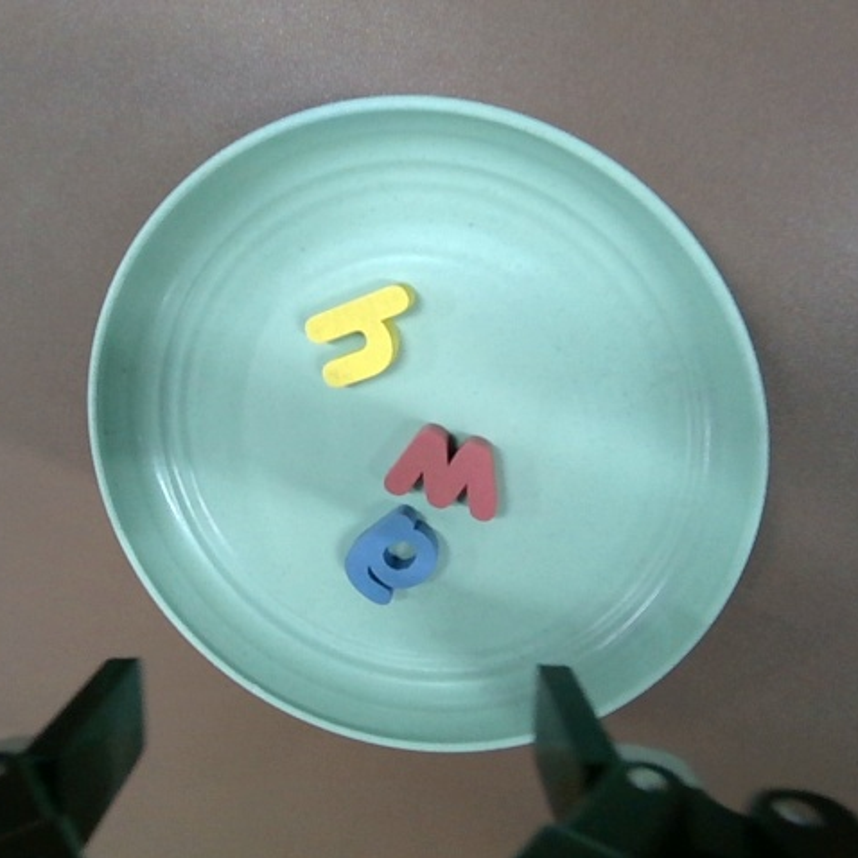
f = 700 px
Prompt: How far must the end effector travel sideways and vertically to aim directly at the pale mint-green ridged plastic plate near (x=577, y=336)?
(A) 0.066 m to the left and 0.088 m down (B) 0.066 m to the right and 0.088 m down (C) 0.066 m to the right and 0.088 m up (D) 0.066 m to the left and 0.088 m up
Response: (C)

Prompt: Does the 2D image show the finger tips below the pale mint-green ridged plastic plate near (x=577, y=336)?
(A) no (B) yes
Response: (B)

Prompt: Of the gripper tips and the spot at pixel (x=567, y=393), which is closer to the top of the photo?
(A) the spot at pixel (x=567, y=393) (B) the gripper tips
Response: (A)

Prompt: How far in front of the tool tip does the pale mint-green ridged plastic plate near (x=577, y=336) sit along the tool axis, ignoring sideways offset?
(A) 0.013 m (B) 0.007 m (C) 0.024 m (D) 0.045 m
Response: (D)

